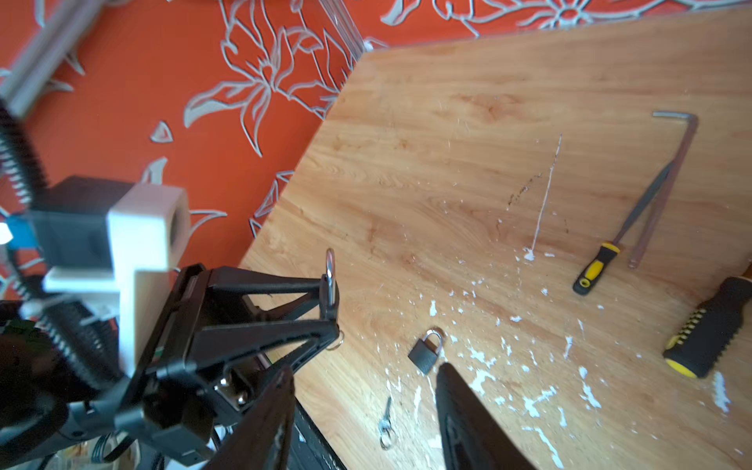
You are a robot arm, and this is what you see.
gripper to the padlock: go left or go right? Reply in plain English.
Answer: Horizontally, the padlock is offset from the gripper to the right.
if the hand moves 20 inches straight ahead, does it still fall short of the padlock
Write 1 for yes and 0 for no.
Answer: 0
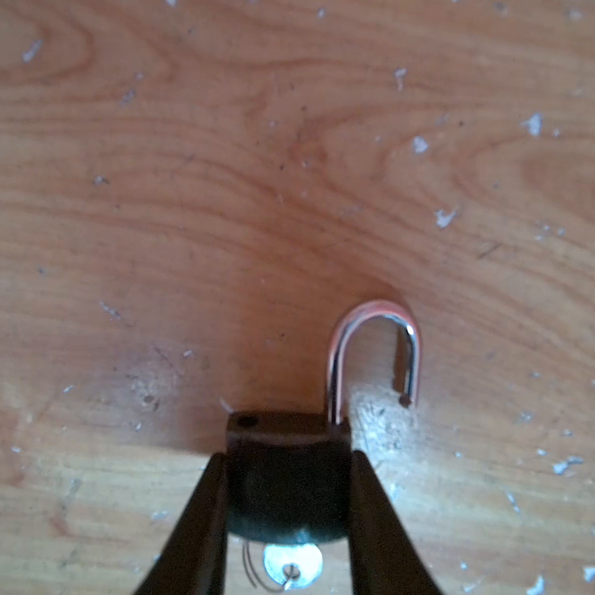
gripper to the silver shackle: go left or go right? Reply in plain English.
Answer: Horizontally, the silver shackle is offset from the gripper to the right.
